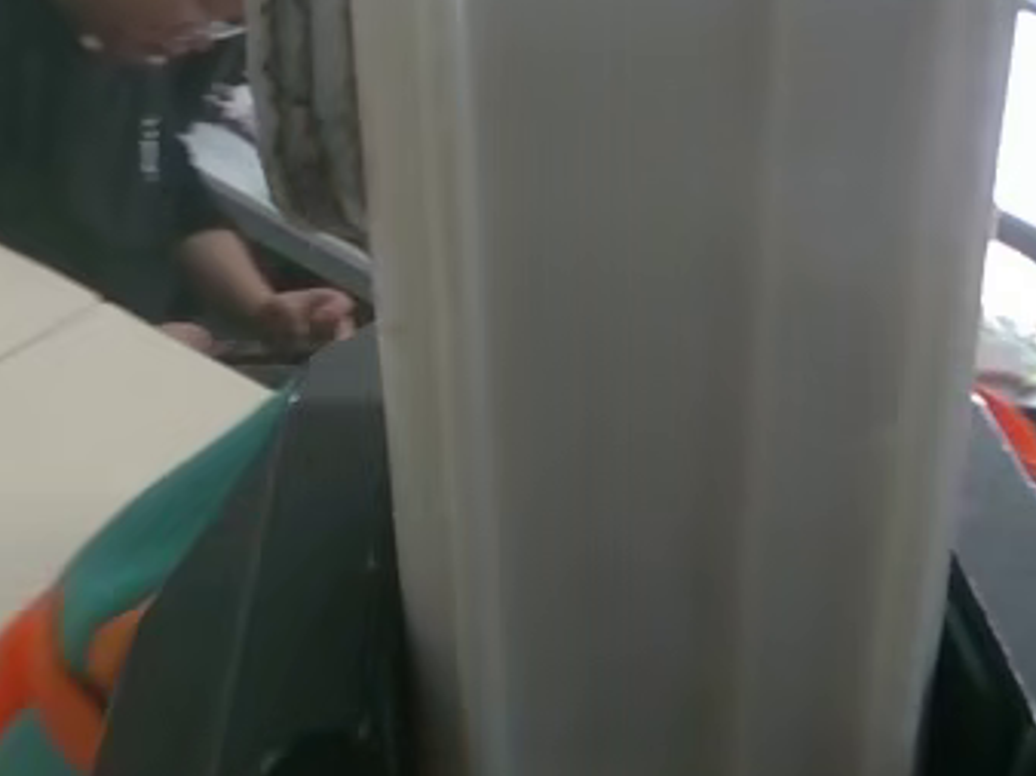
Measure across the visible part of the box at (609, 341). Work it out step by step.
Real size ≈ 2.8 cm
Edge pixels: (381, 341), (973, 341)
Size in the image = 973 − 381 = 592 px
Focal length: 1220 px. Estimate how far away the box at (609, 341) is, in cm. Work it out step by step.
Depth = focal length × real size / size in the image = 1220 × 2.8 / 592 = 5.8 cm
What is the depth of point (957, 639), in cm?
6.0
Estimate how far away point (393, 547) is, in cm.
6.4
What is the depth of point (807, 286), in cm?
5.6
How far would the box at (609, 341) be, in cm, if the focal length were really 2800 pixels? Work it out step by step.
Depth = focal length × real size / size in the image = 2800 × 2.8 / 592 = 13.2 cm
